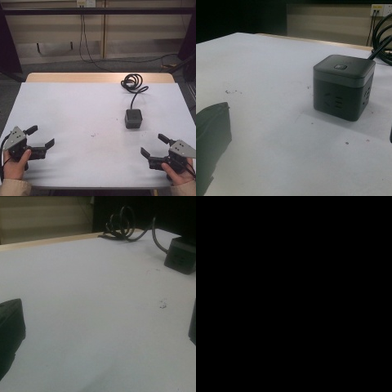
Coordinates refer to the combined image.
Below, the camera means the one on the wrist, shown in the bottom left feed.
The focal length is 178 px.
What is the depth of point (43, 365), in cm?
16.4
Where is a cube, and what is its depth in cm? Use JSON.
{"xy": [186, 256], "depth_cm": 34.0}
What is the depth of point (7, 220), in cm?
130.1
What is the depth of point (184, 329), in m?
0.221
